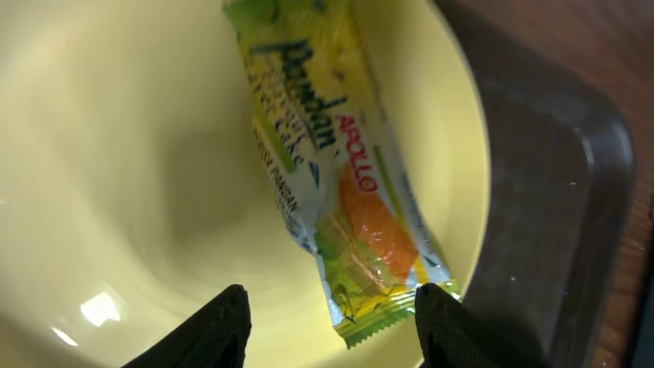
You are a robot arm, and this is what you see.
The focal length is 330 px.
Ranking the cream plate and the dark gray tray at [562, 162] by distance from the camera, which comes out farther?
The dark gray tray is further away.

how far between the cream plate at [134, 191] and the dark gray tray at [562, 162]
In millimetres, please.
roughly 212 mm

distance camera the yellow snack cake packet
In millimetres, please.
It's roughly 109 mm from the lens.

